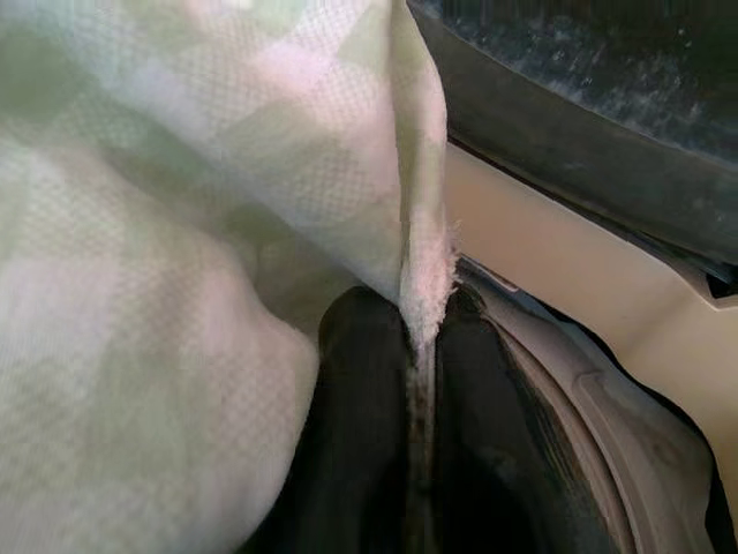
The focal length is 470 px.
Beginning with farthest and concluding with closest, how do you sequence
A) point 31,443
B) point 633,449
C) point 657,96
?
point 633,449 > point 657,96 > point 31,443

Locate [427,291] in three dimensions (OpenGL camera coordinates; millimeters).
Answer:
(9, -3, -69)

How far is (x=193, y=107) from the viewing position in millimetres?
64

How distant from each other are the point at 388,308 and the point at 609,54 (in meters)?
0.26

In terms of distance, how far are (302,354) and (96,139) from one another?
0.146 feet

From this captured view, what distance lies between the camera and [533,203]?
30.2 centimetres

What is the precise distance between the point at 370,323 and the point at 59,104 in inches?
2.16

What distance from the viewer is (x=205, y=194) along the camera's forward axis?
0.07 metres

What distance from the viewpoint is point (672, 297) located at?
28.9 cm

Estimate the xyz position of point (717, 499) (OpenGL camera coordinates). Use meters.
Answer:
(0.213, -0.137, -0.285)

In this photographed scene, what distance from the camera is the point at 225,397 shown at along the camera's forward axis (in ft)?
0.18

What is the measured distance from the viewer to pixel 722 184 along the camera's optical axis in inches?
9.90

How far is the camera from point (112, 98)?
0.07 m

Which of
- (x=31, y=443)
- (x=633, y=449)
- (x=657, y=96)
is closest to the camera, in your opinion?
(x=31, y=443)

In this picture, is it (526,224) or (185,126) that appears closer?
(185,126)

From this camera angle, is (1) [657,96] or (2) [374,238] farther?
(1) [657,96]

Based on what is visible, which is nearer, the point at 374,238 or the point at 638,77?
the point at 374,238

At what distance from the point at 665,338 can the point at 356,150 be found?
1.015ft

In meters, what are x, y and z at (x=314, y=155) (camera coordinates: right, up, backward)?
(-0.008, 0.017, -0.066)

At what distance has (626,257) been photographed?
294 mm

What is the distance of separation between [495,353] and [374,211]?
0.03 metres

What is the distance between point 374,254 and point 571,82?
0.818 ft

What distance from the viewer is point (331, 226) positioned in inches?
2.78
